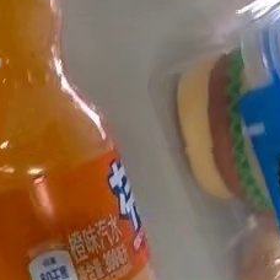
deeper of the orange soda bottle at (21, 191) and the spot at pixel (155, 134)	spot at pixel (155, 134)
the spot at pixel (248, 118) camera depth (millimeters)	238
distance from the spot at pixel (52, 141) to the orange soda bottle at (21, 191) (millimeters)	15
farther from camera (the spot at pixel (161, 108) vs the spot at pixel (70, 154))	spot at pixel (161, 108)
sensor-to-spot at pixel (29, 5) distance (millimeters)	124
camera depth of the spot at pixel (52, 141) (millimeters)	124
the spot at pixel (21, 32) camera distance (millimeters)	122
